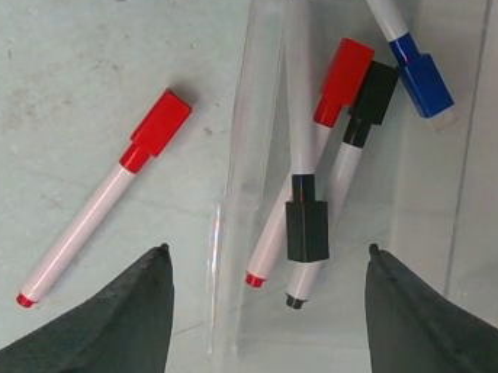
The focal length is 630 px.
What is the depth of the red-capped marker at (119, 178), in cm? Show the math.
Real size ≈ 10.5 cm
Edge pixels: (21, 305), (179, 101)
Size in pixels = √((179 − 21)² + (305 − 101)²) = 258 px
Depth = focal length × real size / size in pixels = 630 × 10.5 / 258 = 25.6 cm
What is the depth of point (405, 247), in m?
0.28
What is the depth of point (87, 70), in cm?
24.3
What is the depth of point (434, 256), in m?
0.28
